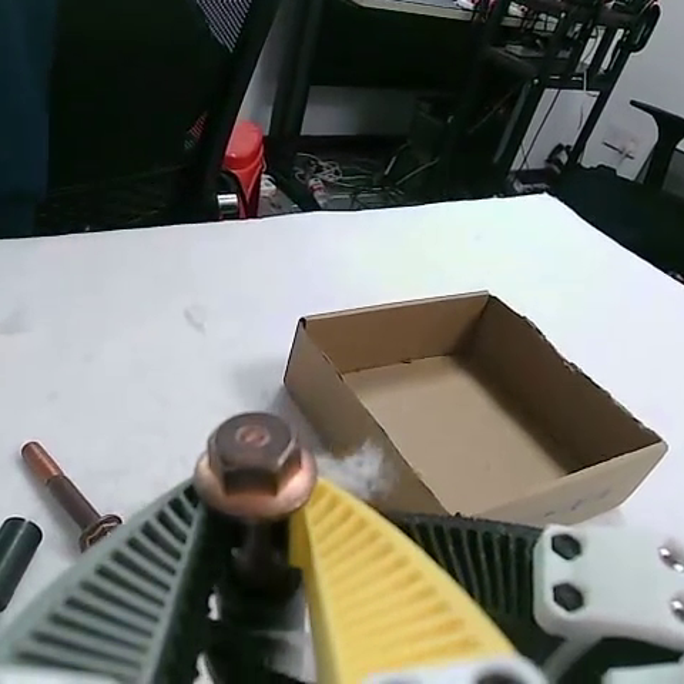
1. how wide the copper-coloured hex-head bolt at (x=254, y=476) is? (Unit: centimeters) Just the number.
1.8
2. Tell me the distance between the camera and the copper-coloured hex-head bolt at (x=254, y=476). (Unit: centimeters) Just the number.
9.8
